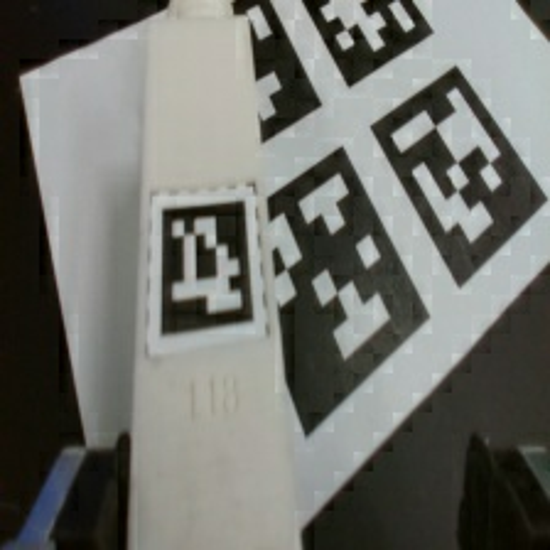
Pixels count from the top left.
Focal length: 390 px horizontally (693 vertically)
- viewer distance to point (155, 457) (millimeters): 75
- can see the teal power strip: No.
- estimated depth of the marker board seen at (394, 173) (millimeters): 142
